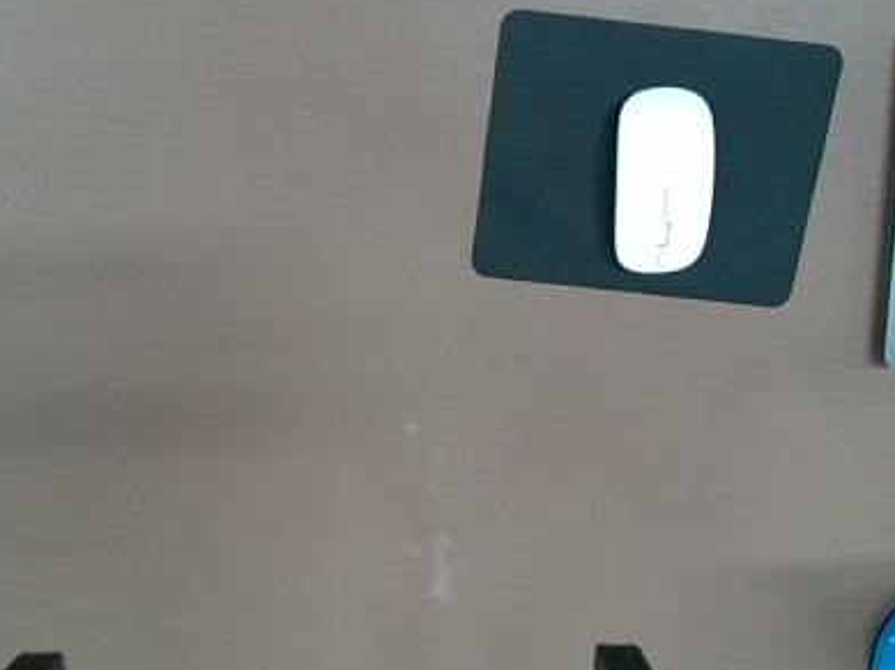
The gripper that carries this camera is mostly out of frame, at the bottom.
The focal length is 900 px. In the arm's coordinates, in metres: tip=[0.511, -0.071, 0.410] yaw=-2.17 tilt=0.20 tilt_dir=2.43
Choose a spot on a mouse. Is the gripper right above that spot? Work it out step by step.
Mouse: at (668, 134)
Going straight down, the gripper lands at: (389, 235)
Error right in the image ≈ 0.167 m
Error up in the image ≈ 0.062 m
Image right, in the arm's axes = (cos(yaw), sin(yaw)) = (cos(-2.17), sin(-2.17)) = (-0.564, -0.826)
Image up, in the arm's axes = (-sin(yaw), cos(yaw)) = (0.826, -0.564)
Move = error right * image right + error up * image up = 0.167 * (-0.564, -0.826) + 0.062 * (0.826, -0.564) = (-0.043, -0.173) m
New position = tip + move = (0.511, -0.071) + (-0.043, -0.173) = (0.468, -0.244) m
Length of the move = sqrt((-0.043)^2 + (-0.173)^2) = 0.178 m
Lined up (within 0.02 m)? 0.178 >= 0.02, so no
